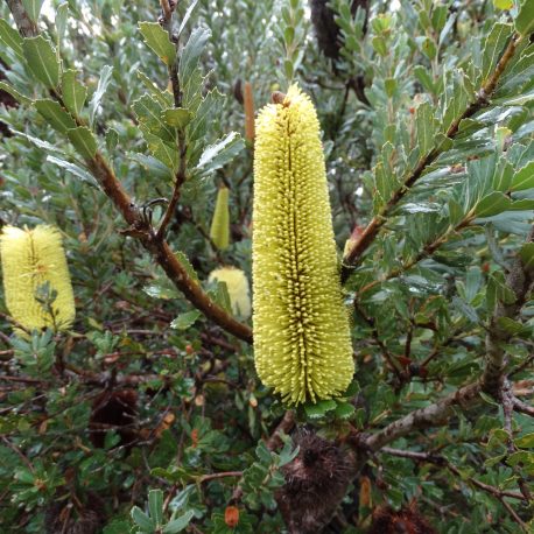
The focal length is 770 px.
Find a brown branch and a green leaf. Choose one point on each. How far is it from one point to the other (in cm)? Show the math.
Brown branch: pixel (426, 161), depth ~ 48.4 cm
Green leaf: pixel (99, 92), depth ~ 49.5 cm
Difference in the image plane ~ 21.3 cm
Depth difference = 49.5 - 48.4 = 1.1 cm
Straight-line distance = sqrt(difference in the image plane**2 + depth difference**2) = sqrt(21.3**2 + 1.1**2) = 21.3 cm
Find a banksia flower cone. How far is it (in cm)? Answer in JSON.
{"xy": [295, 259], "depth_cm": 52.9}
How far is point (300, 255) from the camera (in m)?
0.527
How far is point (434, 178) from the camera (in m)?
0.487
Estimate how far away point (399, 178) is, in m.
0.502
